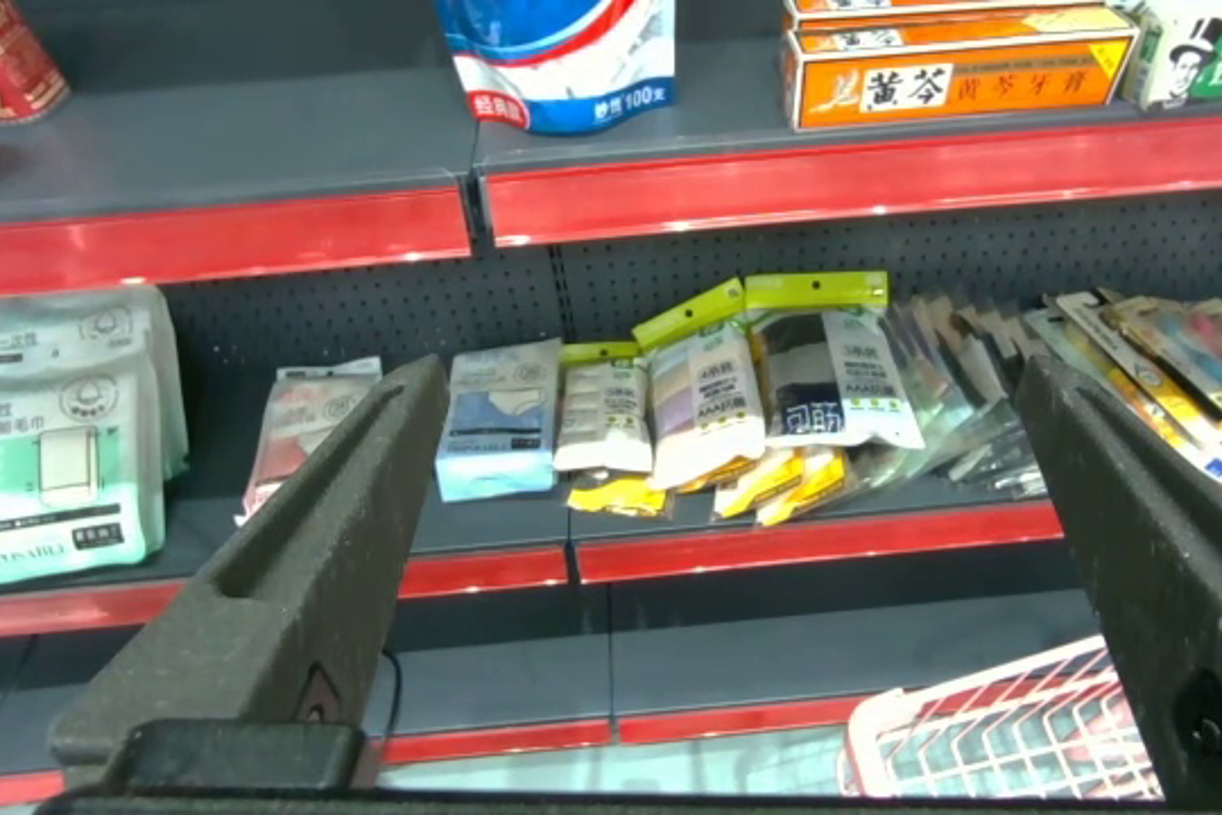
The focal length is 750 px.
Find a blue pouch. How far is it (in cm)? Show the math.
Pixel: (564, 50)
Endpoints: (455, 66), (673, 66)
Size in the image = 673 - 455 = 218 px
True size ≈ 12.2 cm
Distance = focal length × true size / size in the image = 750 × 12.2 / 218 = 42.0 cm
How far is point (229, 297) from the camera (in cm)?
83.3
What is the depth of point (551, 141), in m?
0.421
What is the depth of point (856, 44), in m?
0.386
